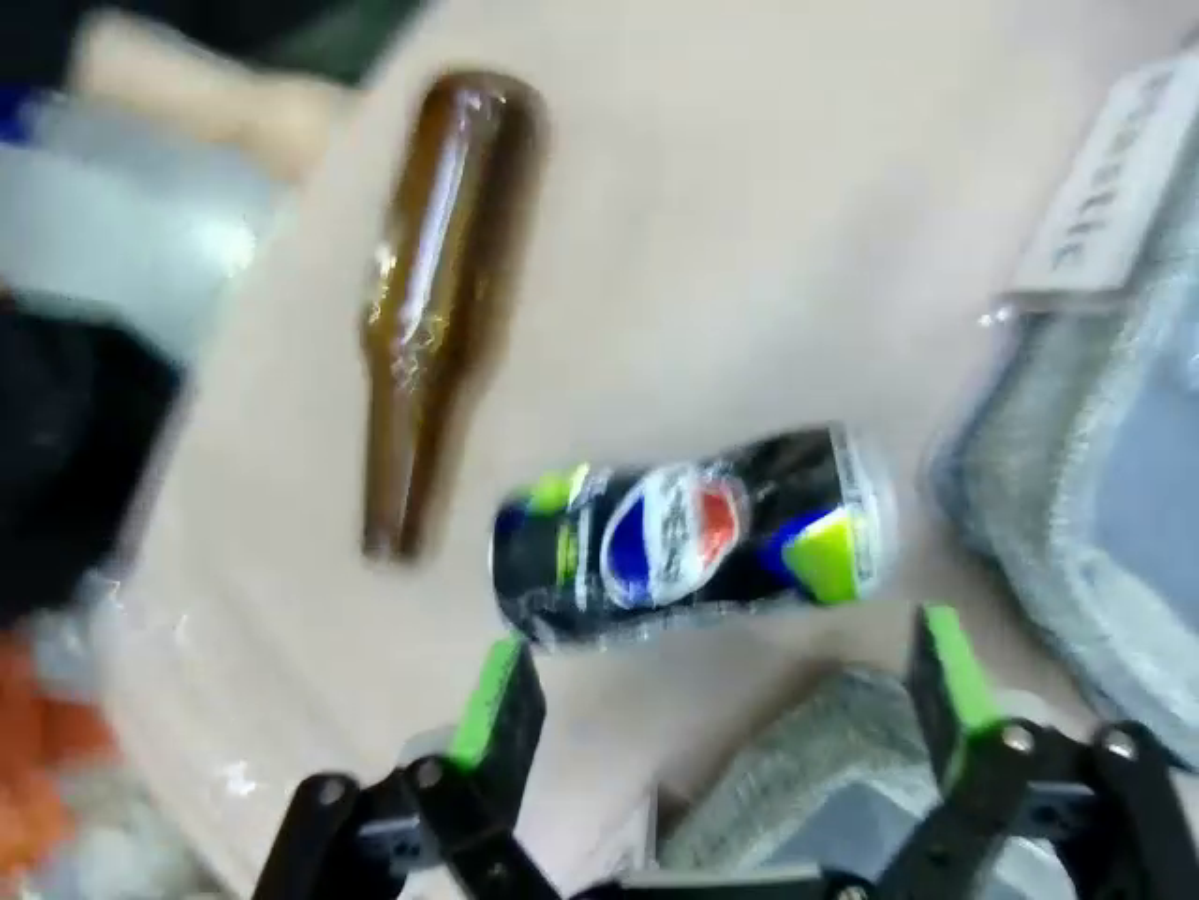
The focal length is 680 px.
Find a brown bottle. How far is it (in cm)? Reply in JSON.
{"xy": [473, 149], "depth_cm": 24.5}
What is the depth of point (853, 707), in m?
0.21
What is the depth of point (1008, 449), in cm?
15.8
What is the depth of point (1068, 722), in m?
0.21
